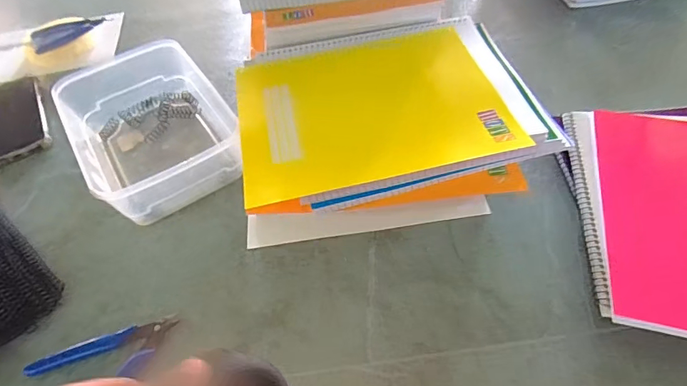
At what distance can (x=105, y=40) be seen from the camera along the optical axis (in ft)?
2.346

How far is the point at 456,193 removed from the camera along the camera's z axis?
380mm

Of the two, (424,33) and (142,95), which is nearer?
(424,33)

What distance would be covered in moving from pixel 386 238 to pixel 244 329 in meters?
0.158

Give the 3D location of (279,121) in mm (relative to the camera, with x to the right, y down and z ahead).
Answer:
(-62, -69, 417)

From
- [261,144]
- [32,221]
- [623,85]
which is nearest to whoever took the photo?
[261,144]

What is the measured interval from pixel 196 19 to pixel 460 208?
63.1 cm

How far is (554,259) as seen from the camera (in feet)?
1.281

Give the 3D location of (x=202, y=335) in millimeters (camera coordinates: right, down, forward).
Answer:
(-123, 125, 370)

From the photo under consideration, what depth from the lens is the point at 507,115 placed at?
389 millimetres

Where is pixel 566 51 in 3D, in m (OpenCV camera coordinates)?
(0.317, -0.201, 0.607)

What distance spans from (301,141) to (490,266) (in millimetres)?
211

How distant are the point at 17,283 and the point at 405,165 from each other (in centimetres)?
38.9

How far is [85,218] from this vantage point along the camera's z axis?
473 mm

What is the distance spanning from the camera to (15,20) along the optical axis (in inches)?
33.12

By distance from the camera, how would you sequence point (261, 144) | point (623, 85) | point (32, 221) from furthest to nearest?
point (623, 85), point (32, 221), point (261, 144)

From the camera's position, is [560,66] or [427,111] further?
[560,66]

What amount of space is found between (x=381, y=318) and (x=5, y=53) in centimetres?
74.2

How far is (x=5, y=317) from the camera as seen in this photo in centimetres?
39.5

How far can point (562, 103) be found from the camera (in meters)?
0.529

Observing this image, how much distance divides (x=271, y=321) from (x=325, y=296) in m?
0.053

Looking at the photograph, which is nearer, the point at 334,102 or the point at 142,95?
the point at 334,102

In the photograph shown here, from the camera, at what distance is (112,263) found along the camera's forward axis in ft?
1.415
